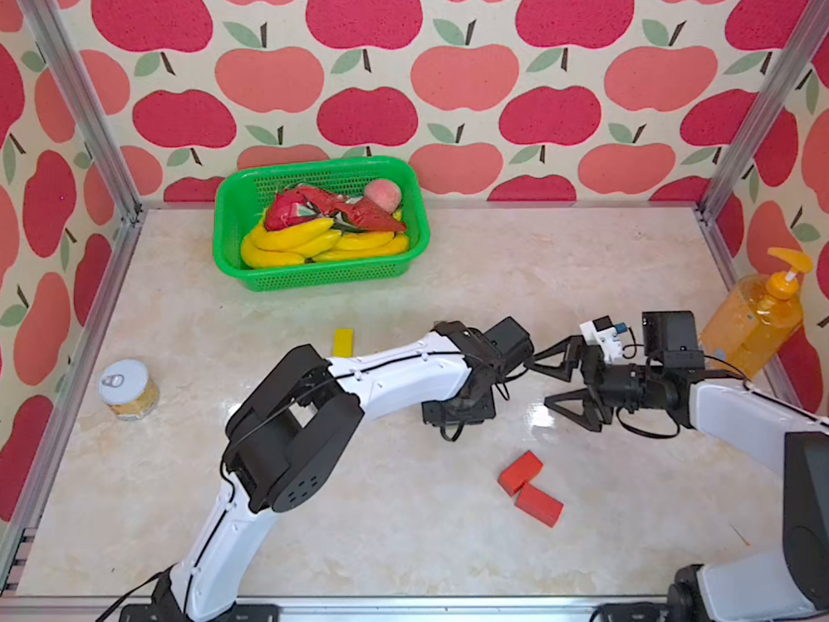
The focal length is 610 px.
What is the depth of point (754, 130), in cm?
110.5
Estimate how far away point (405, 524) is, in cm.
84.9
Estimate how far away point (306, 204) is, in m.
1.099
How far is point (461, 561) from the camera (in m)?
0.815
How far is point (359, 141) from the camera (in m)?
1.182
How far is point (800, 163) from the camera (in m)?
1.012
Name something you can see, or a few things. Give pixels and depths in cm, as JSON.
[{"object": "green plastic basket", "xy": [245, 190], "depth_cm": 115.3}, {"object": "pink peach", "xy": [386, 192], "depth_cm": 115.6}, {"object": "yellow banana bunch", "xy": [302, 243], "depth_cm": 106.4}, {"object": "red snack bag", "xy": [306, 204], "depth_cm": 109.9}, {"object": "small tin can", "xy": [126, 386], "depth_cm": 91.8}]
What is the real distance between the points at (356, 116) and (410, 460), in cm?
60.7
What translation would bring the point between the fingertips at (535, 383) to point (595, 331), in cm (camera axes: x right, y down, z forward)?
8.8, -7.6, -0.1
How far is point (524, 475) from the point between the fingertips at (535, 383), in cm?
13.1
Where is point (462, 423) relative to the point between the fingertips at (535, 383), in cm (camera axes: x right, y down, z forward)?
-11.5, 3.9, -7.1
